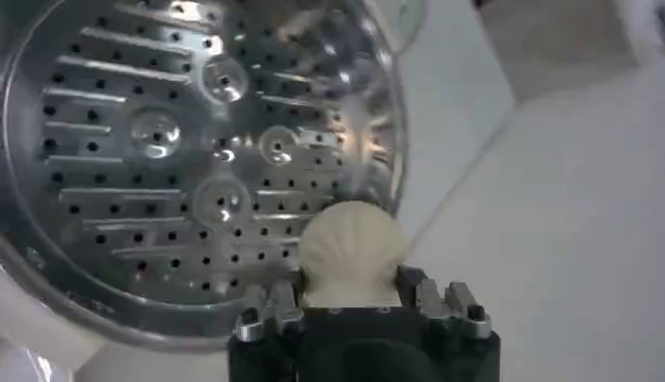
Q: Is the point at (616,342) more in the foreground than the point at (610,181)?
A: yes
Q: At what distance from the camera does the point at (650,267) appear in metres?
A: approx. 0.366 m
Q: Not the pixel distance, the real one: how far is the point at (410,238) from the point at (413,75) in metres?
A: approx. 0.284 m
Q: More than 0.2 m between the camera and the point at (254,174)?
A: yes
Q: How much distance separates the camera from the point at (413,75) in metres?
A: approx. 0.585 m
